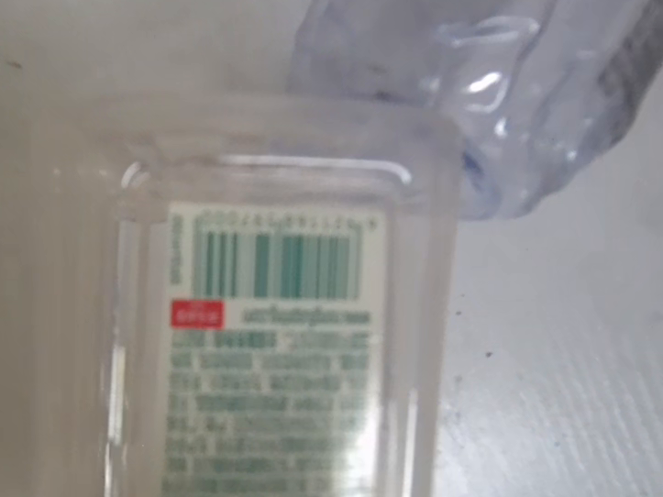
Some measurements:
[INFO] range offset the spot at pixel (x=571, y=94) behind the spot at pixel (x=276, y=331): 2.9 centimeters
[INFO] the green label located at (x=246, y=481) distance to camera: 7.0 centimeters
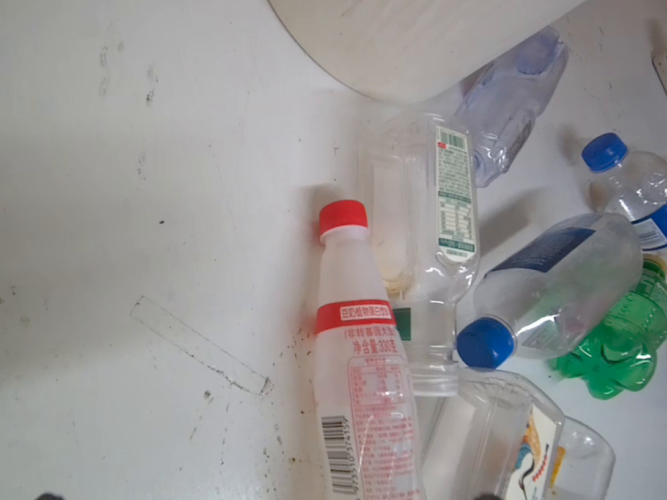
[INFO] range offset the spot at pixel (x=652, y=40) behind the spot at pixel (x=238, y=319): 41.1 centimeters
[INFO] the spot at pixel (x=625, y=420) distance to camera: 42.3 centimeters
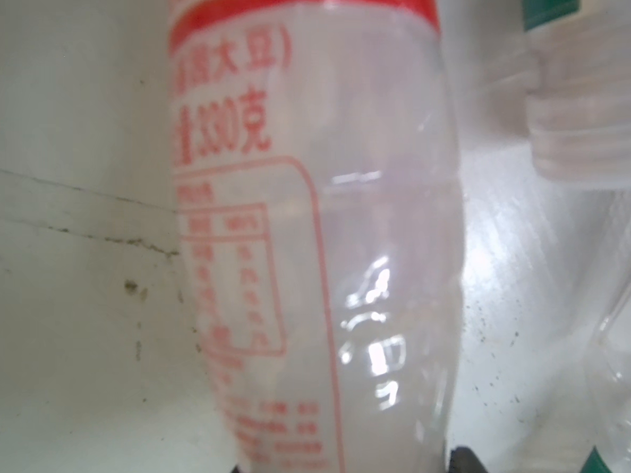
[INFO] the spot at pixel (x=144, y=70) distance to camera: 9.4 centimeters
